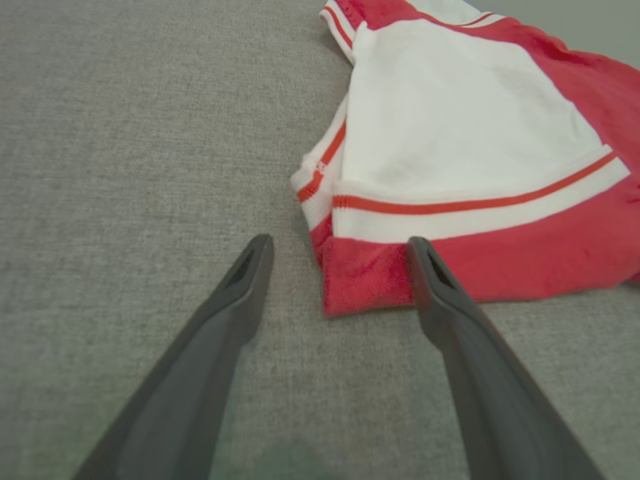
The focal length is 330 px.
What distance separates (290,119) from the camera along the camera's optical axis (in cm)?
14.0

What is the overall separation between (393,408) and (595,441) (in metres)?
0.067

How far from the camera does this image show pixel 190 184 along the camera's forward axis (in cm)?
11.3

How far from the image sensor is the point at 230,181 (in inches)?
4.58

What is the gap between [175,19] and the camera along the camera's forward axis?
6.76 inches

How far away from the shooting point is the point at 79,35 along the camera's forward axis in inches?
5.85

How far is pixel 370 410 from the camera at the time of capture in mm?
88

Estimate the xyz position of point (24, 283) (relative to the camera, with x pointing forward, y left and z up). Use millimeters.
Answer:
(87, 79, -12)

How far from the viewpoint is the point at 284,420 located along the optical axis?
83 millimetres

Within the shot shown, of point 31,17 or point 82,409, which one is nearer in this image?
point 82,409

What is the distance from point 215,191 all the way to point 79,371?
0.063 meters

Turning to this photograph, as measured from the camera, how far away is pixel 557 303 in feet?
0.388

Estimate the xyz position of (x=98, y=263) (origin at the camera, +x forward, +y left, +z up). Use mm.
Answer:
(93, 63, -7)

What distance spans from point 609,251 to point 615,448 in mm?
73

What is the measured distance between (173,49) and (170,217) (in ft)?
0.335

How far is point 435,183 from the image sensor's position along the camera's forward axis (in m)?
0.122

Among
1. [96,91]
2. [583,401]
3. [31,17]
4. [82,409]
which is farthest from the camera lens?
[31,17]

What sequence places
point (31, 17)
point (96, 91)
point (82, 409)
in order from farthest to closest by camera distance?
point (31, 17) > point (96, 91) > point (82, 409)

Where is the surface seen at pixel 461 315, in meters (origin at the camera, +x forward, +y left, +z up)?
(0.075, -0.033, -0.018)

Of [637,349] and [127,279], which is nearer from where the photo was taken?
[127,279]

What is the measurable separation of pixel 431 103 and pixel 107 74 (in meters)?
0.141

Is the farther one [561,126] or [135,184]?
[561,126]

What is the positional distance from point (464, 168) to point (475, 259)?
39mm
